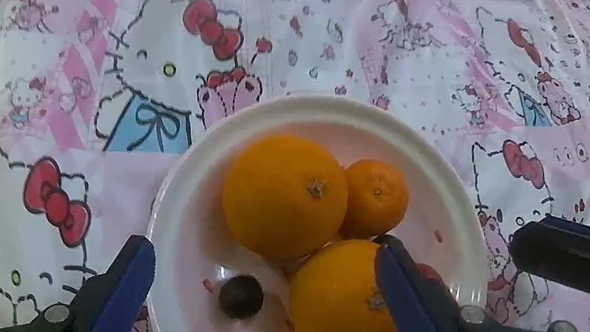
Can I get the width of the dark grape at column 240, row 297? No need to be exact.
1 inch
